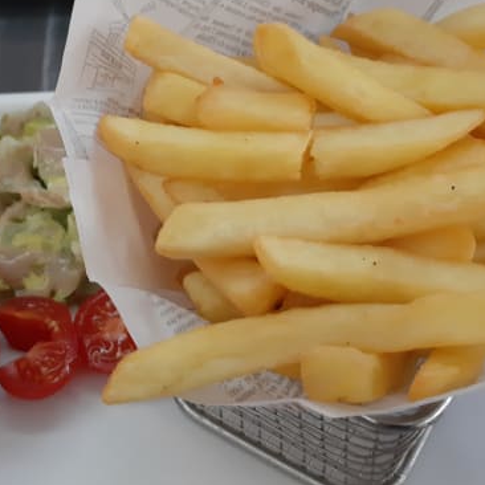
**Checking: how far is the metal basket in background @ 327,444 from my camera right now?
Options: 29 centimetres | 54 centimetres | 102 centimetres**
29 centimetres

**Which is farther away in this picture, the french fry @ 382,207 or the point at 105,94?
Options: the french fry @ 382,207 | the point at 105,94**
the point at 105,94

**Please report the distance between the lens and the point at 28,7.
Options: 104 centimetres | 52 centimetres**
52 centimetres

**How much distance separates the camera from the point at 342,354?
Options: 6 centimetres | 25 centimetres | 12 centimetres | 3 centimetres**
25 centimetres

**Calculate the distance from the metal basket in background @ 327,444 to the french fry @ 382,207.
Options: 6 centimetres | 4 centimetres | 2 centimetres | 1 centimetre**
6 centimetres

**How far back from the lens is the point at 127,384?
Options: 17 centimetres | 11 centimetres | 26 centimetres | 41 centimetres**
26 centimetres

